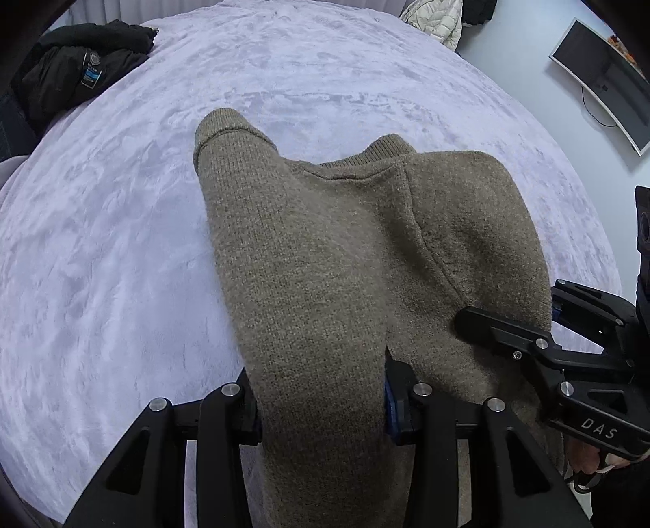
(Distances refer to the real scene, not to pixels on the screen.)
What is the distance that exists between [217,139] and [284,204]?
2.00 inches

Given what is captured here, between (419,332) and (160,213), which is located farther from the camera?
(160,213)

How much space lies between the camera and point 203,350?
13.5 cm

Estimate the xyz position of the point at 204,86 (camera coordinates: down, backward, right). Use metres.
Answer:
(-0.261, -0.237, -0.168)

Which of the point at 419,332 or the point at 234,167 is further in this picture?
the point at 419,332

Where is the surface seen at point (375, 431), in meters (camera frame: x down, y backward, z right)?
(0.054, -0.074, 0.017)

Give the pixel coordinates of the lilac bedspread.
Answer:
(102,264)

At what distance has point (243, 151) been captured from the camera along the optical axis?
0.10 m

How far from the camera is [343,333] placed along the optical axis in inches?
3.33

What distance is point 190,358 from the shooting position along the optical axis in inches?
5.17

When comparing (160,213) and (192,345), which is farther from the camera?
(160,213)

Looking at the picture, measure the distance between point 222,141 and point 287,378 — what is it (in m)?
0.10

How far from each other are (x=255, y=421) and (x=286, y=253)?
2.30 inches

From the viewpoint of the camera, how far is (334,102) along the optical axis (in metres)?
0.26

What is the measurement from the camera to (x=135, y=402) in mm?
111

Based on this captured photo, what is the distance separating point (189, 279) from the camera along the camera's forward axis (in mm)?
152

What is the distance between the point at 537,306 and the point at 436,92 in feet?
1.36

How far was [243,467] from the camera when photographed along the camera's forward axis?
111 mm
